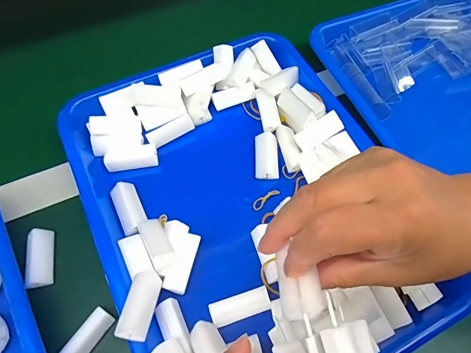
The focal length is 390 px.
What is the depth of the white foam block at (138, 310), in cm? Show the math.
Edge pixels: (150, 269), (128, 340)
Physical span ≈ 5.3 cm
Span in pixels = √((150 − 128)² + (340 − 269)²) = 74 px
Distance = focal length × physical span ÷ span in pixels = 390 × 5.3 ÷ 74 = 27.9 cm
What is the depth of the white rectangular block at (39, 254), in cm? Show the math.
Edge pixels: (40, 228), (38, 287)
Physical span ≈ 4.8 cm
Span in pixels = √((40 − 38)² + (287 − 228)²) = 59 px
Distance = focal length × physical span ÷ span in pixels = 390 × 4.8 ÷ 59 = 31.7 cm
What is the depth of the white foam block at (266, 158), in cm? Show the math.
Edge pixels: (266, 131), (267, 179)
Physical span ≈ 4.6 cm
Span in pixels = √((267 − 266)² + (179 − 131)²) = 48 px
Distance = focal length × physical span ÷ span in pixels = 390 × 4.6 ÷ 48 = 37.4 cm
